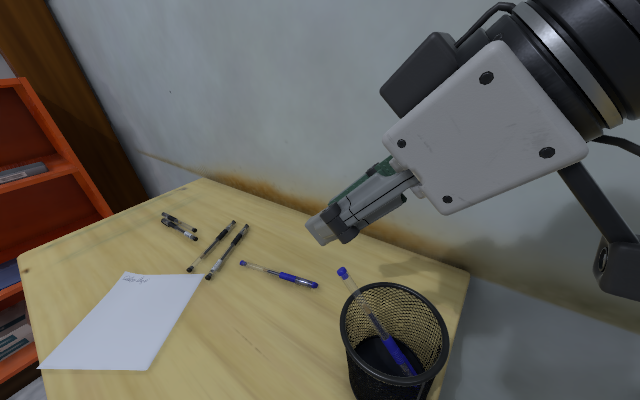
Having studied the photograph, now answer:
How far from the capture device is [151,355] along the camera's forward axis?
300 millimetres

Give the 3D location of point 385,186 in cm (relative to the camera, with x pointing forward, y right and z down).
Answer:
(13.1, 3.6, -0.7)

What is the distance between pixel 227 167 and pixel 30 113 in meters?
1.177

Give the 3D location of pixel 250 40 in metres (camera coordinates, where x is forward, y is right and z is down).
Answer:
(0.429, -0.126, -0.290)

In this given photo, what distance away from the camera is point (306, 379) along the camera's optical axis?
26.4 centimetres

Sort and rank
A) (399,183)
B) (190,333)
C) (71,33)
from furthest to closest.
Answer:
(71,33) → (190,333) → (399,183)

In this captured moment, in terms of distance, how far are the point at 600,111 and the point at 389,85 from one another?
7.9 cm

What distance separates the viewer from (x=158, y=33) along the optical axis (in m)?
0.596

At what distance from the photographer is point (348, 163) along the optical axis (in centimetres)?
42.2

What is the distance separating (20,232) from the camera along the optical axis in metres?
1.155

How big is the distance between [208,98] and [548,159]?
0.669 metres

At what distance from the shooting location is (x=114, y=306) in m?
0.372

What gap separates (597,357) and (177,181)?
1248 millimetres

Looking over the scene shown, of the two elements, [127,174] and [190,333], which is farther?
[127,174]

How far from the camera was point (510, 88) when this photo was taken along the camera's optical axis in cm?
8.1

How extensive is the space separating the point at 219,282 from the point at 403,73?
1.325 ft

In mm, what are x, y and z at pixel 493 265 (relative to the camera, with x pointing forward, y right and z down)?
(347, 255, 96)

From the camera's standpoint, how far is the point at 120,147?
126.7 centimetres

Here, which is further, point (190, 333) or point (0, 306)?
point (0, 306)

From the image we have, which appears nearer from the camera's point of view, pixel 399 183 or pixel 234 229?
pixel 399 183

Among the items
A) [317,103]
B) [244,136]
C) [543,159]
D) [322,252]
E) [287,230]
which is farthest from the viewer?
[244,136]

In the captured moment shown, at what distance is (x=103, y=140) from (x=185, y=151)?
2.469 feet

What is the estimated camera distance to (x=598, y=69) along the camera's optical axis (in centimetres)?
7.4
